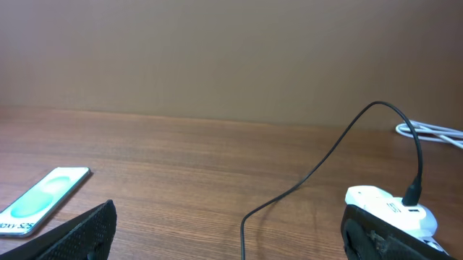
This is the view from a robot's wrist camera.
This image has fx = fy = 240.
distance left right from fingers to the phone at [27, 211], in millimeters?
285 millimeters to the left
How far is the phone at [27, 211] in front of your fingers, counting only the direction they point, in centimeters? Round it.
approx. 18 centimeters
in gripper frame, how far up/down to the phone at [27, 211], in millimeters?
171 millimeters down
